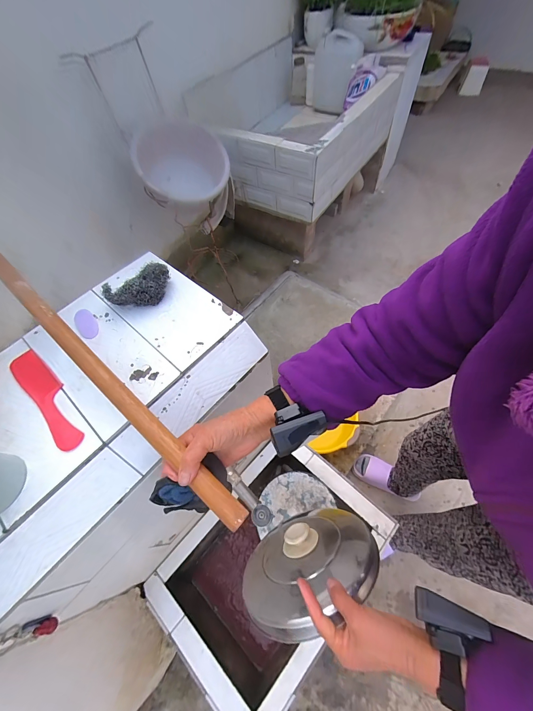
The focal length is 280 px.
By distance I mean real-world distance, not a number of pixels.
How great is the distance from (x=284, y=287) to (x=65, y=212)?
1092 millimetres

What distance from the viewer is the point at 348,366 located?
0.336m

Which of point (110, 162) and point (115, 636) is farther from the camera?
point (110, 162)

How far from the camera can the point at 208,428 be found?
1.140 feet

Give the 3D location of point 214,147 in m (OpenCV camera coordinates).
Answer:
(-0.214, -0.851, 1.155)

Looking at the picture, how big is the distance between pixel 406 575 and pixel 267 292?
1400 mm

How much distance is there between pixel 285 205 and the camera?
4.554 feet

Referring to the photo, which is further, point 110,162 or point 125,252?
point 125,252

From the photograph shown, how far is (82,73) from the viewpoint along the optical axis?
885 millimetres

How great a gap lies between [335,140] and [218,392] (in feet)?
4.414

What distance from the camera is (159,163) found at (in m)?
1.152

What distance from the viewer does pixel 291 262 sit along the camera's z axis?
1863 millimetres

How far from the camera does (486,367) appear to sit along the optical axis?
22.0 centimetres

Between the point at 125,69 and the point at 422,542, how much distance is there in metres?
1.695

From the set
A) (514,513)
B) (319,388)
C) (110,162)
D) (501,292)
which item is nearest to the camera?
(501,292)

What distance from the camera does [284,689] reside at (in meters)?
0.627

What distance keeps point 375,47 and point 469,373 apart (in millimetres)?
2094

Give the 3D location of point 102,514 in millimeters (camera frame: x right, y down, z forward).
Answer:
(-227, 220, 391)

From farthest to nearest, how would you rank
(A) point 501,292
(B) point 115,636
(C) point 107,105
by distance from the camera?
(C) point 107,105 > (B) point 115,636 > (A) point 501,292

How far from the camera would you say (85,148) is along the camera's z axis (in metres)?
1.070

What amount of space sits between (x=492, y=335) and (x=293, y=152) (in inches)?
51.55

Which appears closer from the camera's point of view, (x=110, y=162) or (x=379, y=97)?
(x=110, y=162)

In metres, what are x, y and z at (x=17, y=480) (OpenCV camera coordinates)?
(-0.322, 0.161, 0.364)
